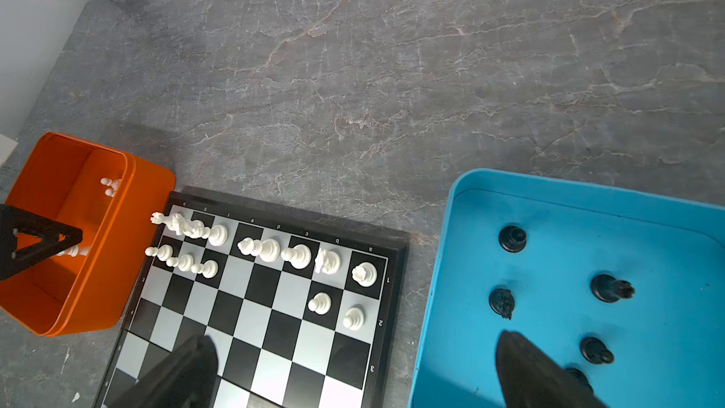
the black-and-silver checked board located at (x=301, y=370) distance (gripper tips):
0.182 meters
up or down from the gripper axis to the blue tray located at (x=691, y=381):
down
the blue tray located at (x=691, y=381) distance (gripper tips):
0.242 meters
